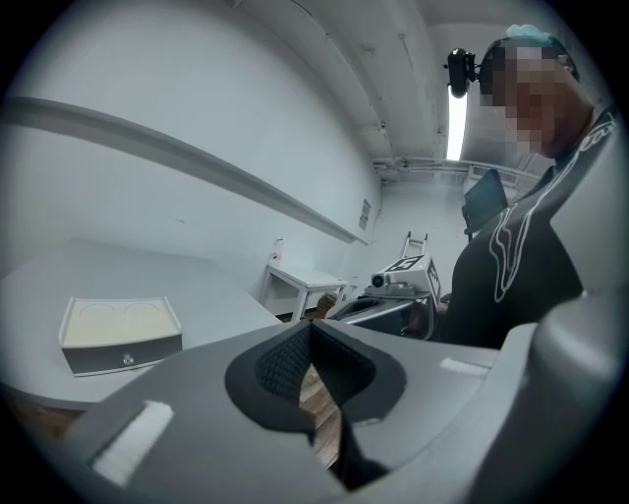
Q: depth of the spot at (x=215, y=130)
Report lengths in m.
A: 0.720 meters
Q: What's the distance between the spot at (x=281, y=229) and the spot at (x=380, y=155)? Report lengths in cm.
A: 232.4 centimeters
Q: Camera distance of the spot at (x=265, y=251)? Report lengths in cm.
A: 140.2 centimeters
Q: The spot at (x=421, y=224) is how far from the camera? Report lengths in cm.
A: 258.4 centimeters
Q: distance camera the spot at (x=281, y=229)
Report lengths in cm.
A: 148.8 centimeters
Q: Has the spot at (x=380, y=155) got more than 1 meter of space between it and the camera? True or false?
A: true
